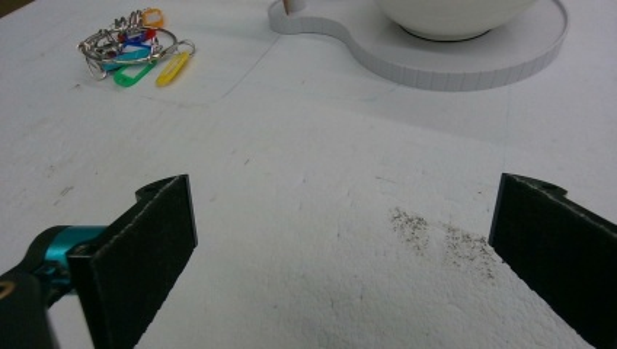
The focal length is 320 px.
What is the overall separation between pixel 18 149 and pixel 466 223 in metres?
0.331

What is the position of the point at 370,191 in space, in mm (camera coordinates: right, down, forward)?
(35, 10, 180)

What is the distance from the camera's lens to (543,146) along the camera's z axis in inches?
7.17

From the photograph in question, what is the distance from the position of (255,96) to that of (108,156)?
0.118m

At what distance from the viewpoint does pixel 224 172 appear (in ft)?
0.672

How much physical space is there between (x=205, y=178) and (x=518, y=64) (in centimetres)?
22.1

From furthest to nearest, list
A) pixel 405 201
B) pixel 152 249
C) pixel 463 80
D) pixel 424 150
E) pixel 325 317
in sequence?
pixel 463 80, pixel 424 150, pixel 405 201, pixel 325 317, pixel 152 249

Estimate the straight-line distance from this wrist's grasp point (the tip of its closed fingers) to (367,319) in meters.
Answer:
0.065

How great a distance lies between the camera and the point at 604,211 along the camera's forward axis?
0.153 m

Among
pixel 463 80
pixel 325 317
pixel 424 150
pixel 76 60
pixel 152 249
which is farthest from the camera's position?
pixel 76 60

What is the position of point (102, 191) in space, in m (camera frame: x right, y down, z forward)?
(-0.137, 0.011, 0.210)

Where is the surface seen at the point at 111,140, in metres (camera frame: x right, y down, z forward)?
(-0.152, -0.026, 0.243)

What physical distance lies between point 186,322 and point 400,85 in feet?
0.672

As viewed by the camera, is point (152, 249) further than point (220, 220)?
No

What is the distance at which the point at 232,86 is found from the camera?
0.871ft

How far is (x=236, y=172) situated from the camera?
203 millimetres

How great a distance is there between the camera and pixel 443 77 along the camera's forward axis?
21.8cm

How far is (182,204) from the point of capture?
0.085 m

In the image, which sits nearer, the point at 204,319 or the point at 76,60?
the point at 204,319

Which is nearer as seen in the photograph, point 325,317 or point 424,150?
point 325,317

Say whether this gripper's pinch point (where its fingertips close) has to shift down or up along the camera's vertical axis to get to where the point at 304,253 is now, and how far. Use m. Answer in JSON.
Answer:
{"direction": "down", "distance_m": 0.034}

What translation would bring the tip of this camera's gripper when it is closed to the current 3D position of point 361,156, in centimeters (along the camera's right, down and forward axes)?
(2.4, -1.8, 8.5)

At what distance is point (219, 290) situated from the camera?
15.6 cm

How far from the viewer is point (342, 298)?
0.145 m

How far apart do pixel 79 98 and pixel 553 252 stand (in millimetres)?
357

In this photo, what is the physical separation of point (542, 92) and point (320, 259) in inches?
7.31

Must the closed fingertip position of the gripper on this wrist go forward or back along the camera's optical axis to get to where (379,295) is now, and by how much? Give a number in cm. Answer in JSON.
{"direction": "forward", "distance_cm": 3.1}
